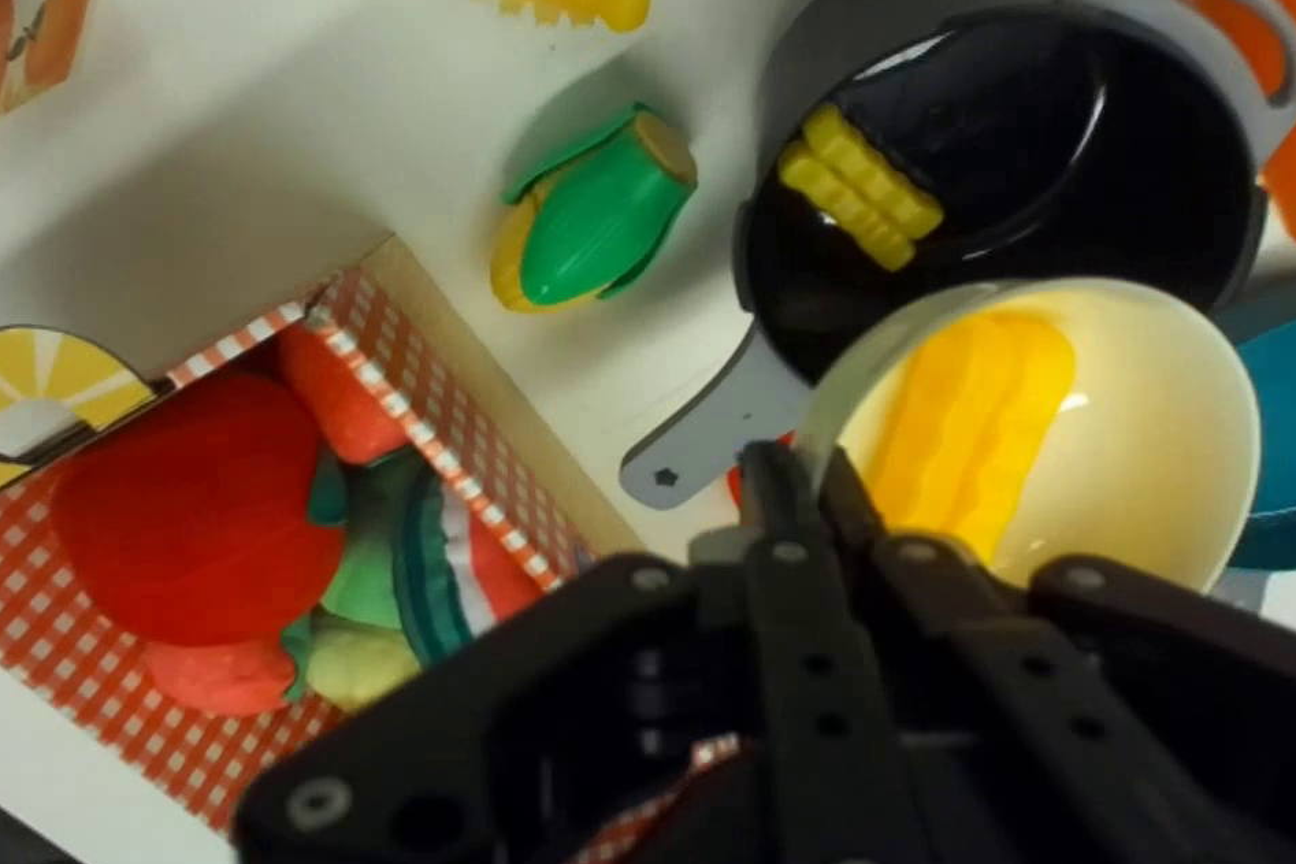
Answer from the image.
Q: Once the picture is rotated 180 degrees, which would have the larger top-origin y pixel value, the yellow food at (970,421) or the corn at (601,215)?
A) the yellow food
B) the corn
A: B
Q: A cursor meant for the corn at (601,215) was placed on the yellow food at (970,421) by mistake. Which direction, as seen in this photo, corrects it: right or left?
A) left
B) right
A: A
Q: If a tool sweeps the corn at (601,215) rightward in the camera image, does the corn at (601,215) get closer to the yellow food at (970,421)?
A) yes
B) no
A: A
